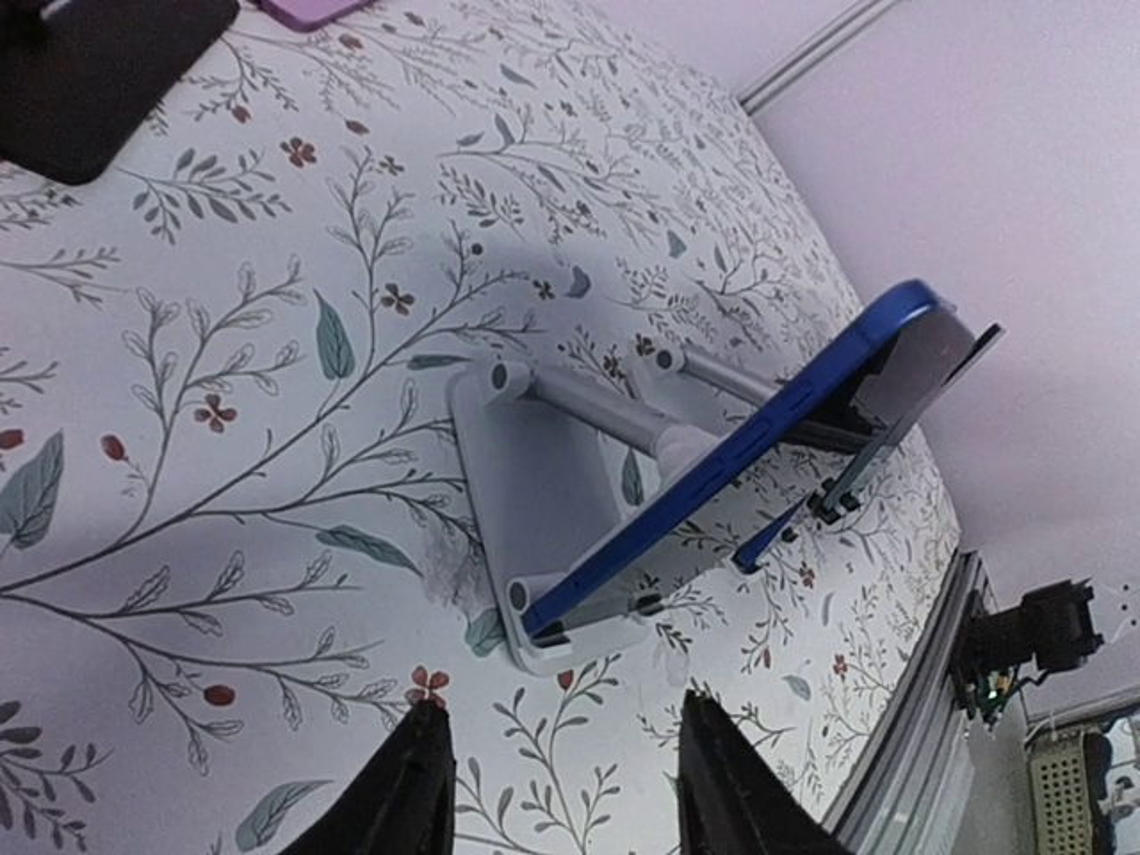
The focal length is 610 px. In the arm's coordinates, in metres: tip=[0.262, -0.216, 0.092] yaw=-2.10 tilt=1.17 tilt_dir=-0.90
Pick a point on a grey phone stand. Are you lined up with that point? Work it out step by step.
Grey phone stand: at (533, 481)
Going straight down, the gripper lands at: (367, 733)
Error right in the picture ≈ 0.051 m
Error up in the picture ≈ 0.096 m
Picture right, in the arm's axes = (cos(yaw), sin(yaw)) = (cos(-2.10), sin(-2.10)) = (-0.505, -0.863)
Picture up, in the arm's axes = (-sin(yaw), cos(yaw)) = (0.863, -0.505)
Move = error right × picture right + error up × picture up = 0.051 × (-0.505, -0.863) + 0.096 × (0.863, -0.505) = (0.057, -0.092) m
Goal = tip + move = (0.262, -0.216) + (0.057, -0.092) = (0.319, -0.308) m
Distance to move = √(0.057² + (-0.092)²) = 0.108 m
Lined up (within 0.02 m)? 0.108 ≥ 0.02, so no
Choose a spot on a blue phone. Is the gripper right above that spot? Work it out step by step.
Blue phone: at (729, 458)
Going straight down, the gripper lands at: (367, 733)
Error right in the picture ≈ 0.028 m
Error up in the picture ≈ 0.053 m
Picture right, in the arm's axes = (cos(yaw), sin(yaw)) = (cos(-2.10), sin(-2.10)) = (-0.505, -0.863)
Picture up, in the arm's axes = (-sin(yaw), cos(yaw)) = (0.863, -0.505)
Move = error right × picture right + error up × picture up = 0.028 × (-0.505, -0.863) + 0.053 × (0.863, -0.505) = (0.032, -0.051) m
Goal = tip + move = (0.262, -0.216) + (0.032, -0.051) = (0.294, -0.267) m
Distance to move = √(0.032² + (-0.051)²) = 0.060 m
Lined up (within 0.02 m)? 0.060 ≥ 0.02, so no
